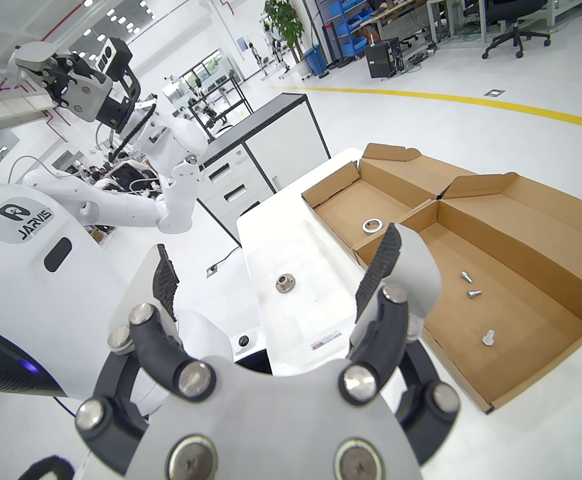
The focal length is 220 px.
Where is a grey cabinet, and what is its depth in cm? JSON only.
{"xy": [268, 150], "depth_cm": 99.9}
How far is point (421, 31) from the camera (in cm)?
339.2
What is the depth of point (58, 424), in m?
1.66
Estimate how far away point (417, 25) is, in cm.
313.0
